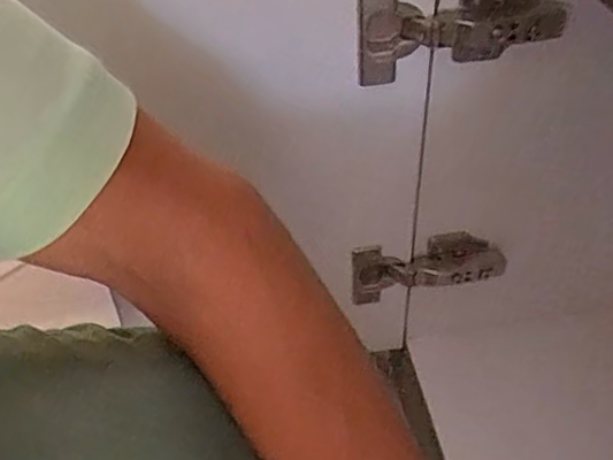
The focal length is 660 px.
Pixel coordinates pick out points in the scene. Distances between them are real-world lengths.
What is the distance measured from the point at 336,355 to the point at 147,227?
3.38 inches

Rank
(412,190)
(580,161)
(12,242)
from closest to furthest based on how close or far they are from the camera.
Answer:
1. (12,242)
2. (580,161)
3. (412,190)

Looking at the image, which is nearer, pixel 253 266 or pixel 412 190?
pixel 253 266

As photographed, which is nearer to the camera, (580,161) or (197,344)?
(197,344)

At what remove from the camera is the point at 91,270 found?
0.240 m

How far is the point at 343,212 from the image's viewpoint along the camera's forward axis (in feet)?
2.086

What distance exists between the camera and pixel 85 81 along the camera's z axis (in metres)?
0.230

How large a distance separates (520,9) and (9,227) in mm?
322

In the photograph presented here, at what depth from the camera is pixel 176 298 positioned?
0.239m

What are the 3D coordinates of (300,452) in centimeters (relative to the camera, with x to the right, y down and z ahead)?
(-0.2, 8.4, 25.3)

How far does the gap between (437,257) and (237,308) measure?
0.319m

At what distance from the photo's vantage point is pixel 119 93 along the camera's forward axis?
24.2 cm

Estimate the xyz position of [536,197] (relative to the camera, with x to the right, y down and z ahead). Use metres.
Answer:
(0.195, -0.028, 0.564)

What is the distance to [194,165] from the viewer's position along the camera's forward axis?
254 mm

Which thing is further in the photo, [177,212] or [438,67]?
[438,67]

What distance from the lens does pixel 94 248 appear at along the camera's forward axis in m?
0.233

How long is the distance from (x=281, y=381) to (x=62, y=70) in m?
0.133

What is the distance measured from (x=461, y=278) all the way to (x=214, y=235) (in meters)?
0.339

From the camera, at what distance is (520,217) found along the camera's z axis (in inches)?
23.08

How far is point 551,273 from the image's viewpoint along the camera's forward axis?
2.016 ft

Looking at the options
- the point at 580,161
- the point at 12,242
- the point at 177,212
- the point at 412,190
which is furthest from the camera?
the point at 412,190

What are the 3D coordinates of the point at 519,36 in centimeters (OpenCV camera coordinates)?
(13.0, -11.8, 40.4)

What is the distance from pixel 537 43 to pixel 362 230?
0.278m
